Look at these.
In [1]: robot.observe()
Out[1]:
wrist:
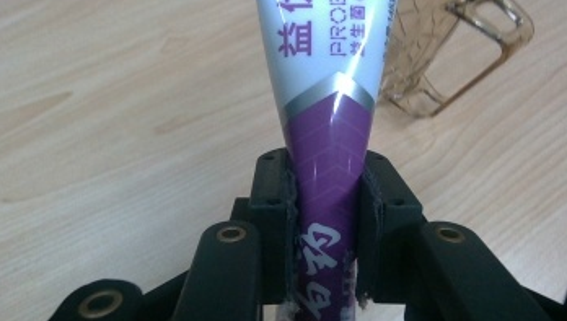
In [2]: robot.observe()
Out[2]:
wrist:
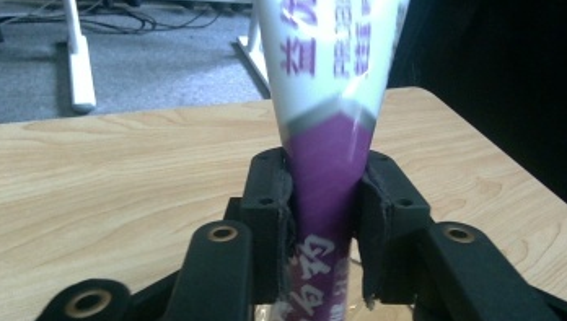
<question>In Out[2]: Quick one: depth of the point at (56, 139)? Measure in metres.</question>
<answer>0.289 m</answer>
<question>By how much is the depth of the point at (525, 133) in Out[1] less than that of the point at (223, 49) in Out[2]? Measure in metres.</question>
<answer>1.494 m</answer>
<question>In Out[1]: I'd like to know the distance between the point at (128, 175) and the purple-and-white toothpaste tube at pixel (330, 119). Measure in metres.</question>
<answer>0.161 m</answer>
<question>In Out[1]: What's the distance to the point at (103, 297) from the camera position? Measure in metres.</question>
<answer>0.061 m</answer>
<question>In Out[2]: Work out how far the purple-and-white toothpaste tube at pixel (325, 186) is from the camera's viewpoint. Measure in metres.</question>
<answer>0.088 m</answer>
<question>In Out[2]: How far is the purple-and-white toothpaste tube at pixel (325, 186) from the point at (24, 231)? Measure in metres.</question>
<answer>0.227 m</answer>
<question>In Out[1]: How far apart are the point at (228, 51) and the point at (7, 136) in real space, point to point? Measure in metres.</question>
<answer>0.147 m</answer>
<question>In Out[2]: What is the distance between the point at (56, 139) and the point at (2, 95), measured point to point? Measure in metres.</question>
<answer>1.181 m</answer>
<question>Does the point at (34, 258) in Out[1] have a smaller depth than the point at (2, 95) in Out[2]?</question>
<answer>yep</answer>
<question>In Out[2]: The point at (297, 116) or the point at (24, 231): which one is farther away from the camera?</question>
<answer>the point at (24, 231)</answer>
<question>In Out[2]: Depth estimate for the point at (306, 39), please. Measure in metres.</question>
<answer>0.081 m</answer>
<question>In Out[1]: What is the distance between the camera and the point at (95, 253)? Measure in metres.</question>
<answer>0.189 m</answer>
